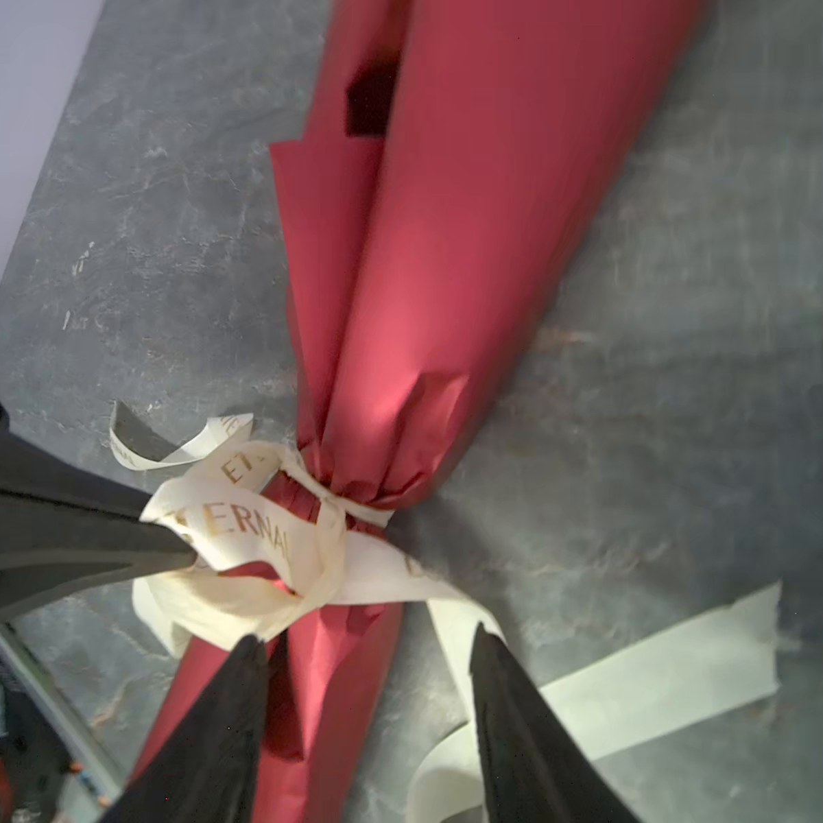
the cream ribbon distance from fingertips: 5 inches
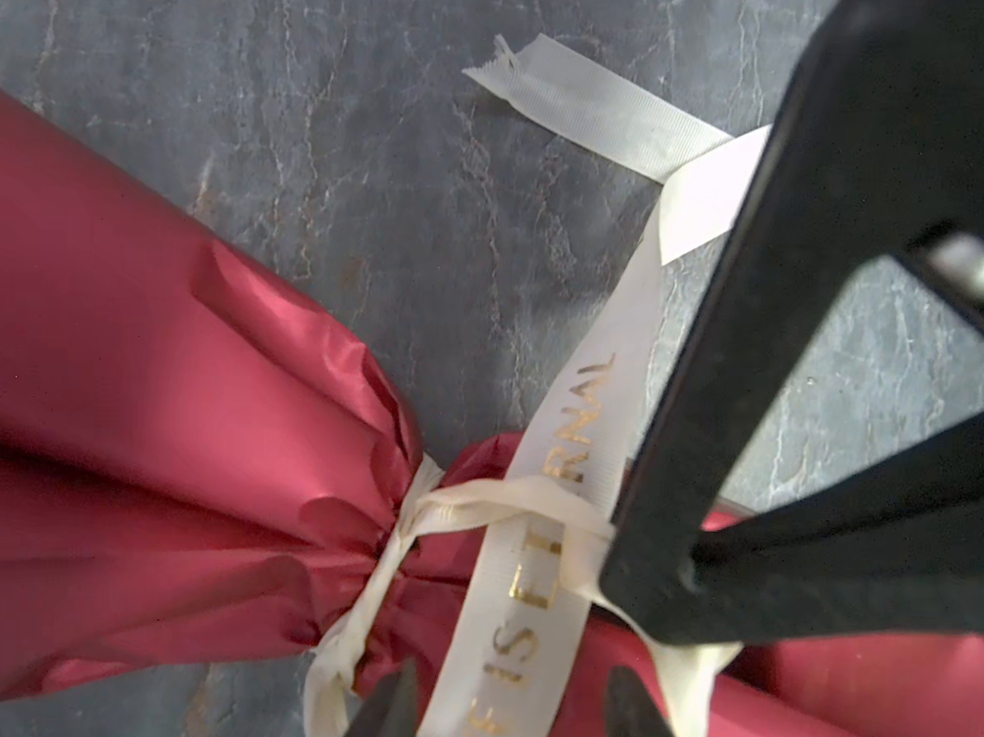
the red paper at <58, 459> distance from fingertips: 4 inches
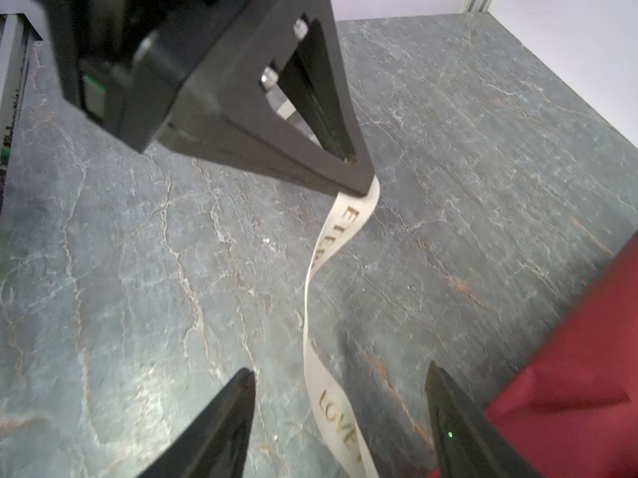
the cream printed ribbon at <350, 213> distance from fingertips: 3 inches
